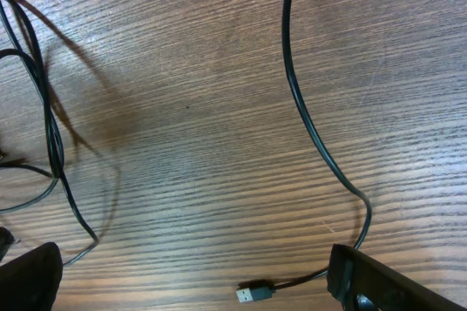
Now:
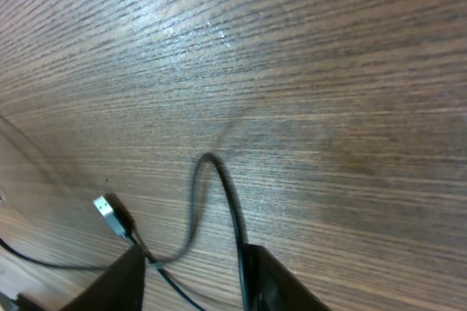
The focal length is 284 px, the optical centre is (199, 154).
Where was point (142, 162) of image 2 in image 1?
[246, 70]
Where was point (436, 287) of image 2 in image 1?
out of view
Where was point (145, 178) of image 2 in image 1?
[246, 88]
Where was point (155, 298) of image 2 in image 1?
[224, 237]
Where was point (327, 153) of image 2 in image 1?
[443, 10]
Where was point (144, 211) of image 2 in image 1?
[235, 130]
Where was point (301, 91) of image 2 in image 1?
out of view
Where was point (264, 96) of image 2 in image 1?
out of view
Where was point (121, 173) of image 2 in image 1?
[212, 92]
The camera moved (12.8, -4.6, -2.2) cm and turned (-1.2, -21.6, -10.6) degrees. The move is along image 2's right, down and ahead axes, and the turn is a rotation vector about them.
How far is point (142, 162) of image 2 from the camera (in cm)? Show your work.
Same point in image 1: (246, 70)
Lens distortion: small
With the camera's turn undone = (246, 70) rotated by (1.2, 21.6, 10.6) degrees = (389, 72)
Disparity in x = 389 - 142 = 247 px
Pixels from centre = 389 - 199 = 190 px
Depth = (focal length * move right - pixels from centre * move ahead) / disparity = (284 * 12.8 - 190 * (-2.2)) / 247 = (3635.2 - (-418)) / 247 = 4053.2 / 247 = 16.4 cm
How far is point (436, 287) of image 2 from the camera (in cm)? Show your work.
Same point in image 1: out of view, so can't triangulate
Depth ≈ 10.3 cm
